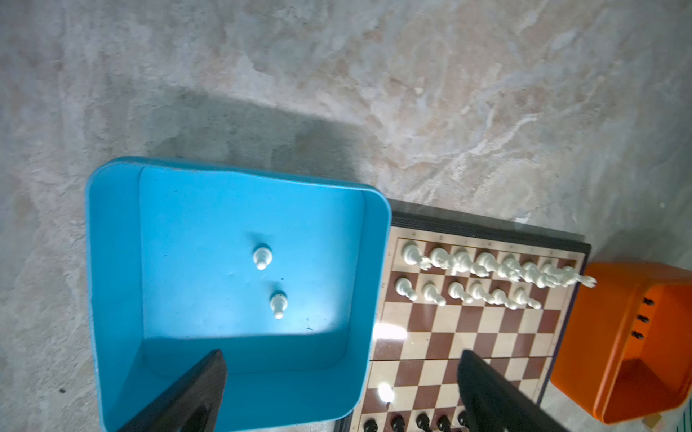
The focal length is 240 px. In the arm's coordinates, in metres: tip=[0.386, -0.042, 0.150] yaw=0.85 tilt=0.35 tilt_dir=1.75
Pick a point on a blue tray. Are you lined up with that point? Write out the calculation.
Blue tray: pixel (181, 219)
Spot straight below the gripper: (305, 251)
Offset right in the image ≈ -0.098 m
Offset up in the image ≈ 0.033 m
Image right, in the arm's axes = (cos(yaw), sin(yaw)) = (cos(0.85), sin(0.85)) = (0.660, 0.751)
Image up, in the arm's axes = (-sin(yaw), cos(yaw)) = (-0.751, 0.660)
Move = offset right * image right + offset up * image up = -0.098 * (0.660, 0.751) + 0.033 * (-0.751, 0.660) = (-0.089, -0.052) m
New position = tip + move = (0.386, -0.042) + (-0.089, -0.052) = (0.297, -0.094) m
Length of the move = sqrt((-0.089)^2 + (-0.052)^2) = 0.103 m
Lined up (within 0.02 m)? 0.103 >= 0.02, so no
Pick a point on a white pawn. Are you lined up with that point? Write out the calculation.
White pawn: pixel (404, 290)
Spot straight below the gripper: (305, 251)
Offset right in the image ≈ 0.090 m
Offset up in the image ≈ -0.034 m
Image right, in the arm's axes = (cos(yaw), sin(yaw)) = (cos(0.85), sin(0.85)) = (0.660, 0.751)
Image up, in the arm's axes = (-sin(yaw), cos(yaw)) = (-0.751, 0.660)
Move = offset right * image right + offset up * image up = 0.090 * (0.660, 0.751) + (-0.034) * (-0.751, 0.660) = (0.085, 0.045) m
New position = tip + move = (0.386, -0.042) + (0.085, 0.045) = (0.471, 0.003) m
Length of the move = sqrt(0.085^2 + 0.045^2) = 0.096 m
Lined up (within 0.02 m)? 0.096 >= 0.02, so no
